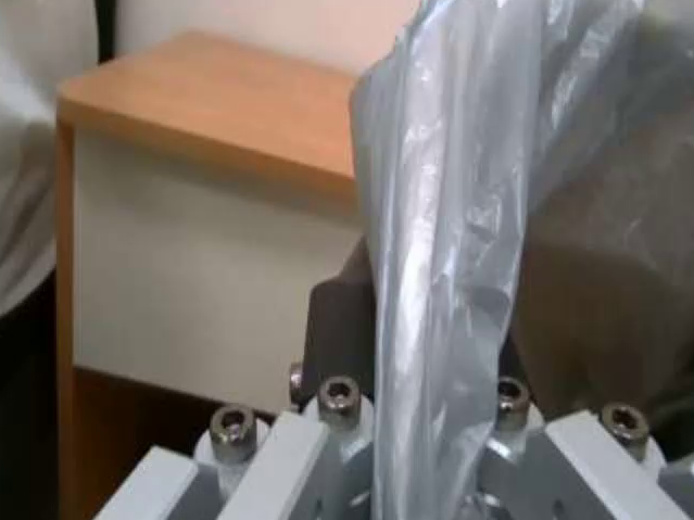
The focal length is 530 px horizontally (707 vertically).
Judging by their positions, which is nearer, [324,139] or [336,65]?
[324,139]

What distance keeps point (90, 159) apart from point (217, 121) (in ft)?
0.287

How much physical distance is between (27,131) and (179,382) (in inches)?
7.66

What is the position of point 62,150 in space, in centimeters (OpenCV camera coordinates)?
(-19.3, -5.6, 35.7)

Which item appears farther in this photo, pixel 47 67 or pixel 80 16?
pixel 80 16

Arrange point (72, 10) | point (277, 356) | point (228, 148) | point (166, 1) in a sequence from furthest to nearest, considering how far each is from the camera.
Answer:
point (166, 1) → point (72, 10) → point (277, 356) → point (228, 148)

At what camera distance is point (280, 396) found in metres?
0.411

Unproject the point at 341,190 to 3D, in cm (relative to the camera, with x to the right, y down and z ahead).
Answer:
(-0.3, -3.3, 34.2)

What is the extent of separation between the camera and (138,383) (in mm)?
412

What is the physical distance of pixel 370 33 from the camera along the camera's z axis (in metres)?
0.652

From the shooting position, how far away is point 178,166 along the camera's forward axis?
14.04 inches

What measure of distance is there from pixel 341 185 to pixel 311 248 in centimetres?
4.8

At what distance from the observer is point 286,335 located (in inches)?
15.51

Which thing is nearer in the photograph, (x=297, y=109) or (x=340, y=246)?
(x=340, y=246)

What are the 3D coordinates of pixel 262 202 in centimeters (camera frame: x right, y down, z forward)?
(-5.7, -2.9, 36.2)

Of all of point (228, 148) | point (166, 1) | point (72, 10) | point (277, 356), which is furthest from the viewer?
point (166, 1)

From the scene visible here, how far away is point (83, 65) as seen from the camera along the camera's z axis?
546mm

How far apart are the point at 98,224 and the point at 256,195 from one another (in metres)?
0.116

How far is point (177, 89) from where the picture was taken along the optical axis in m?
0.413

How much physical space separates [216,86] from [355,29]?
0.257m

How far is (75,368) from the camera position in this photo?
0.414 m

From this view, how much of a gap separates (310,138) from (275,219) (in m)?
0.053

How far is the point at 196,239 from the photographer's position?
0.373 meters
